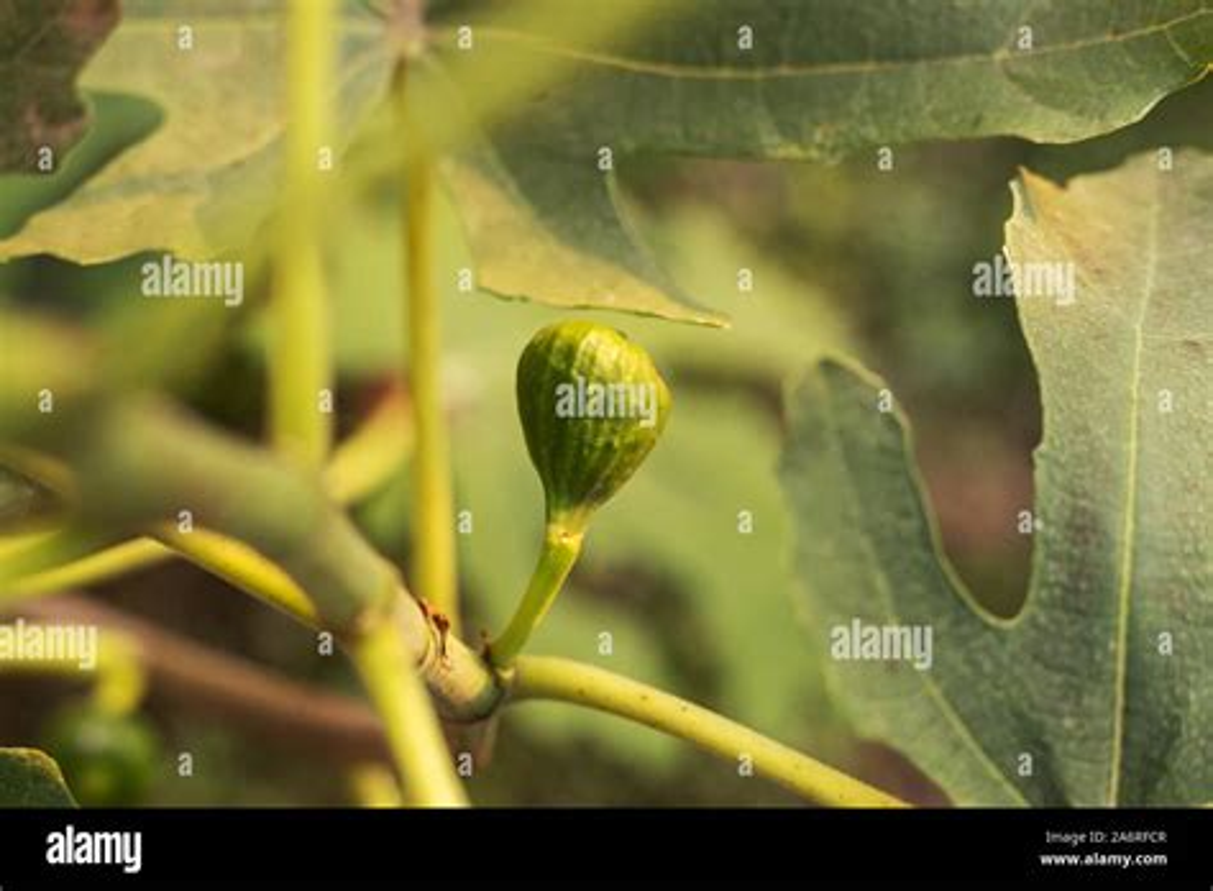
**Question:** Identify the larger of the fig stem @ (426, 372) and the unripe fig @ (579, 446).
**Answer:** The fig stem

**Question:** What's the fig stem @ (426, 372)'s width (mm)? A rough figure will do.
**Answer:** 5 mm

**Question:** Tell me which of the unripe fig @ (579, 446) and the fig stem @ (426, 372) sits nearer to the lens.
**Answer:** The unripe fig

